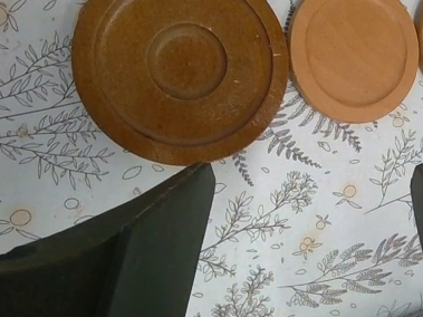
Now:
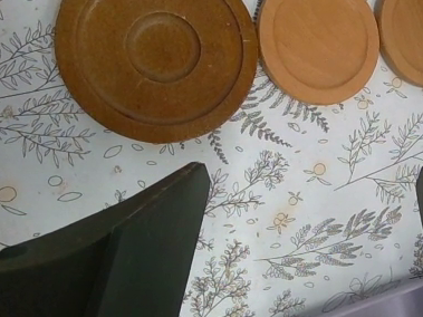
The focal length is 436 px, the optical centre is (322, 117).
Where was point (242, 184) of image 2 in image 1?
[268, 207]
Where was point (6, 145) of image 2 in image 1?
[20, 166]
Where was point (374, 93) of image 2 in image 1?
[411, 109]
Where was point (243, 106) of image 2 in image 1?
[271, 124]
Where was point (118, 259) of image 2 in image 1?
on the gripper
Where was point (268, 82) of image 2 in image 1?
[298, 97]
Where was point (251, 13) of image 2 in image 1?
[282, 24]
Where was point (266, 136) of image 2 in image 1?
[294, 156]
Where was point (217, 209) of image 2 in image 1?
[240, 233]
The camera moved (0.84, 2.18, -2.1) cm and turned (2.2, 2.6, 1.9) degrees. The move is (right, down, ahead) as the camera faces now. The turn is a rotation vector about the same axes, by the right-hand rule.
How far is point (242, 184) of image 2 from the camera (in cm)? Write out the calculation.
Same point in image 1: (268, 207)
Lens distortion: small
Corrected for the turn = (268, 207) rotated by (-2.2, -2.6, -1.9) degrees = (251, 227)
Disparity in y = 227 − 184 = 43 px
Pixels from centre = 227 − 117 = 110 px
Depth = (focal length × move down − pixels from centre × move ahead) / disparity = (436 × 2.18 − 110 × (-2.1)) / 43 = (950.48 − (-231)) / 43 = 1181.48 / 43 = 27.5 cm
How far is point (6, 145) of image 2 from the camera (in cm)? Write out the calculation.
Same point in image 1: (20, 166)
Lens distortion: too large to triangulate
Depth by eye ≈ 22.0 cm
